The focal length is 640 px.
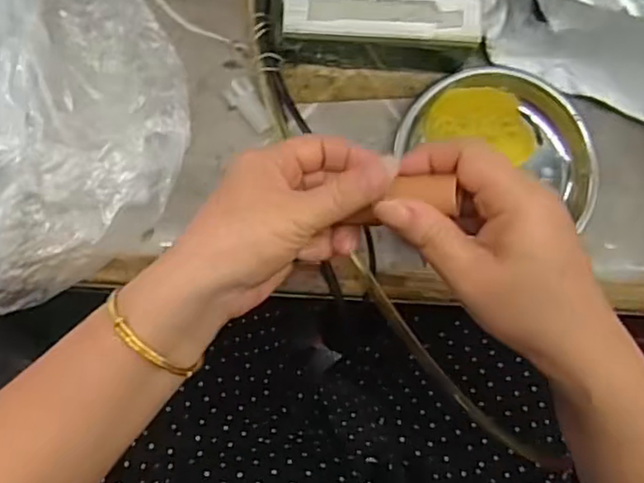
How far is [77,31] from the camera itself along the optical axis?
0.386 metres

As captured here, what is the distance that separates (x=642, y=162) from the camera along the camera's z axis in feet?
1.517

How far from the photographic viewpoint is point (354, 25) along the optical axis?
0.394 meters

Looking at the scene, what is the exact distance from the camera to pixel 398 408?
532 millimetres

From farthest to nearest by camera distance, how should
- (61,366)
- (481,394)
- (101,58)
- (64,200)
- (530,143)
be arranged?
(481,394) → (530,143) → (101,58) → (64,200) → (61,366)

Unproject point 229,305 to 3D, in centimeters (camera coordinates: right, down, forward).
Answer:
(-4.7, 3.2, 31.3)

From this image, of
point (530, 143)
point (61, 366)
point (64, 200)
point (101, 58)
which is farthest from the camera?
point (530, 143)

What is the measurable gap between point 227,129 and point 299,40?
0.073m

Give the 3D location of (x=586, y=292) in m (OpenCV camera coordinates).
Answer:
(0.114, 0.022, 0.299)

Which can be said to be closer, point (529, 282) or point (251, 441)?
point (529, 282)

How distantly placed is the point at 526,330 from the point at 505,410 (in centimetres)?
23.4

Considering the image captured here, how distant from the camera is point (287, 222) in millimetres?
303

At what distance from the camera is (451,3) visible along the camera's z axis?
404 mm

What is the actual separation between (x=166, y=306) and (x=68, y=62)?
18.6cm

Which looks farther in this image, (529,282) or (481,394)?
(481,394)

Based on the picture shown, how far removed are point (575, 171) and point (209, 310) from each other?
273mm

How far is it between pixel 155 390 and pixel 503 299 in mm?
168

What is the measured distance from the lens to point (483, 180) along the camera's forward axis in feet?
0.983

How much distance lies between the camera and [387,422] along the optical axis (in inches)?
19.51

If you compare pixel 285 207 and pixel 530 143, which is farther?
pixel 530 143

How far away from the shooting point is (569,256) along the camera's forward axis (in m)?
0.294

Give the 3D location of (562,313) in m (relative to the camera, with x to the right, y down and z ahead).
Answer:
(0.102, 0.031, 0.294)

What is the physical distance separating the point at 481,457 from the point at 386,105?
0.272 metres
